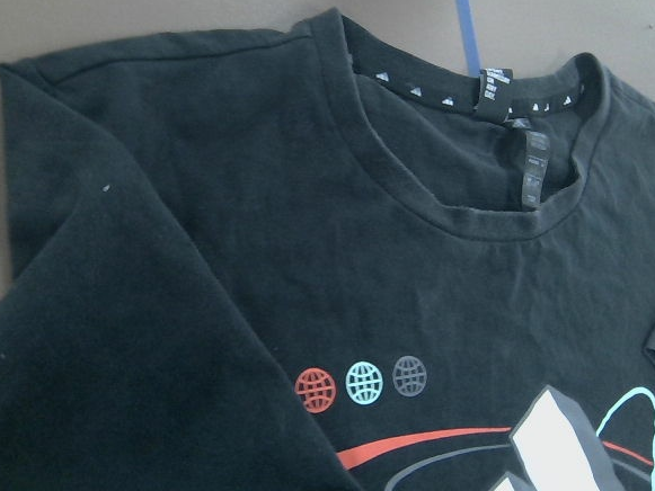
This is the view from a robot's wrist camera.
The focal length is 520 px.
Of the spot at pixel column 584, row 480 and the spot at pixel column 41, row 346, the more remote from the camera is the spot at pixel column 584, row 480.
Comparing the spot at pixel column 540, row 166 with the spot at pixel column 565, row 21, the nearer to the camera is the spot at pixel column 540, row 166.
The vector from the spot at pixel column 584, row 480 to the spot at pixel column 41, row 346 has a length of 0.257 meters.
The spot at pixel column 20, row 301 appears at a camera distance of 0.168 meters.
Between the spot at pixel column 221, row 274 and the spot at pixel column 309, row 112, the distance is 0.086 meters.
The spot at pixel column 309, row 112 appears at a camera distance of 0.242 meters.
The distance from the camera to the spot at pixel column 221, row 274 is 0.213 meters.
